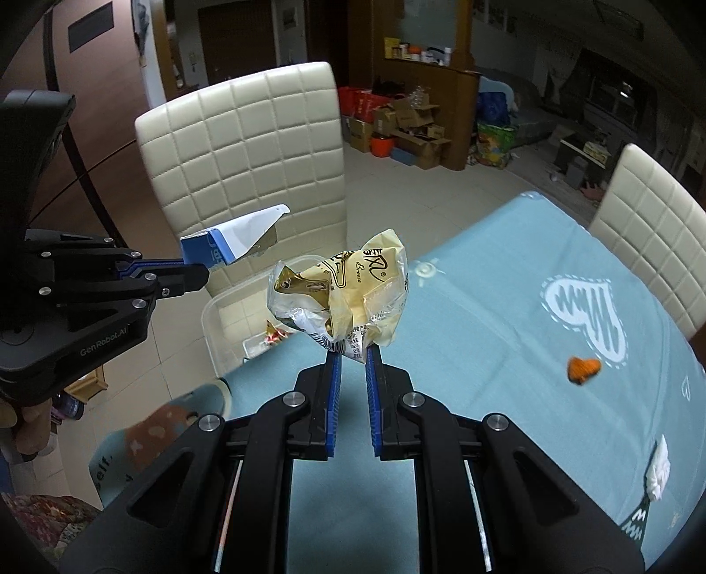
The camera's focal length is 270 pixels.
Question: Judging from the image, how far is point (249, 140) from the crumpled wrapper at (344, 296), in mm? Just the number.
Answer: 457

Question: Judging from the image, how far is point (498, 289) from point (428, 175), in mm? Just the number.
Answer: 1920

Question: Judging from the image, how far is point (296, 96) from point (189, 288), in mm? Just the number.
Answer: 434

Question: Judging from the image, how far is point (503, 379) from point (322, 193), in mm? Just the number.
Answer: 501

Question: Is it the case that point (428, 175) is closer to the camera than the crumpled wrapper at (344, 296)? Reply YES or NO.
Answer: NO

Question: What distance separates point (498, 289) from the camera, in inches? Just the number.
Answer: 11.1

